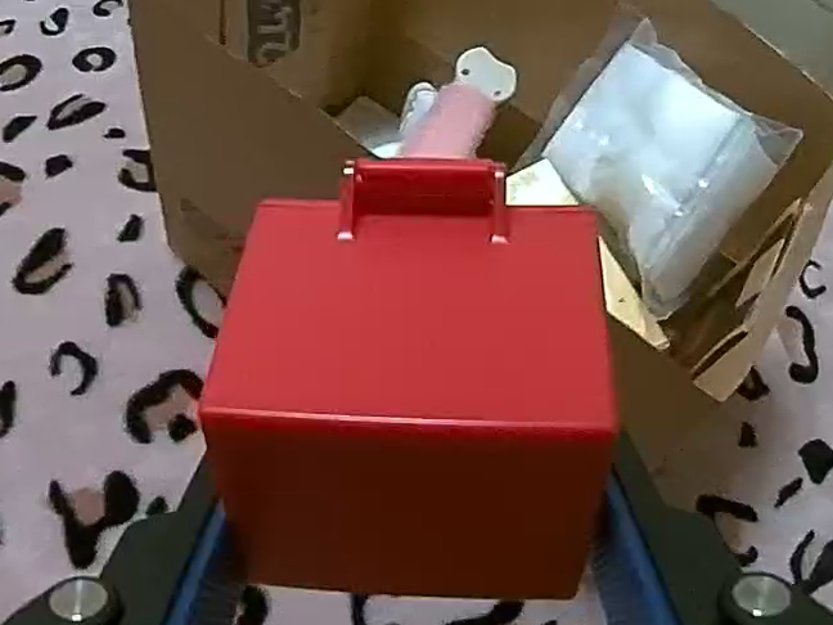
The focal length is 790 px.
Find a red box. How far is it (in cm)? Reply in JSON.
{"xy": [410, 422], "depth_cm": 8.4}
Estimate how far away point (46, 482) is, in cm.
29.4
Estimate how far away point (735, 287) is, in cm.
25.6
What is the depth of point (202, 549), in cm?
8.8
